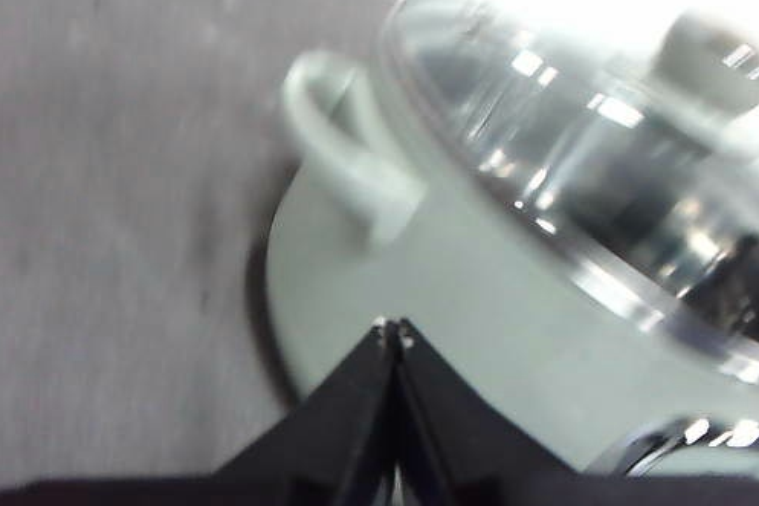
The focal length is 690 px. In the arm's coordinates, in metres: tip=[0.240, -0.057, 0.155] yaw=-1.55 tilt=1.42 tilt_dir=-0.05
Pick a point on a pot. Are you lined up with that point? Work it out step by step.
Pot: pixel (637, 277)
Where the gripper would land if lowered vertically: below the picture
Gap right in the picture ~ 0.074 m
Gap up in the picture ~ 0.058 m
Picture right, in the arm's axes = (cos(yaw), sin(yaw)) = (cos(-1.55), sin(-1.55)) = (0.021, -1.000)
Picture up, in the arm's axes = (-sin(yaw), cos(yaw)) = (1.000, 0.021)
Move = gap right * picture right + gap up * picture up = 0.074 * (0.021, -1.000) + 0.058 * (1.000, 0.021) = (0.060, -0.073) m
New position = tip + move = (0.240, -0.057) + (0.060, -0.073) = (0.300, -0.130) m
Distance to move = sqrt(0.060**2 + (-0.073)**2) = 0.094 m
Lined up (within 0.02 m)? 0.094 >= 0.02, so no
